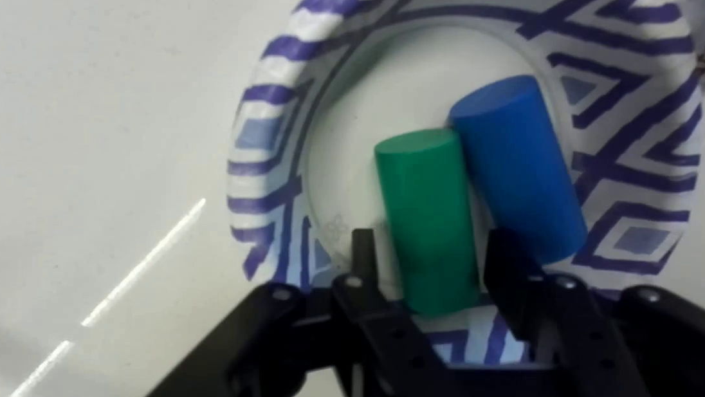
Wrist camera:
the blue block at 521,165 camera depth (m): 0.156
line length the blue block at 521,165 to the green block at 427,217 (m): 0.035
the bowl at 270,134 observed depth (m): 0.128
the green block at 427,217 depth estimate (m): 0.158
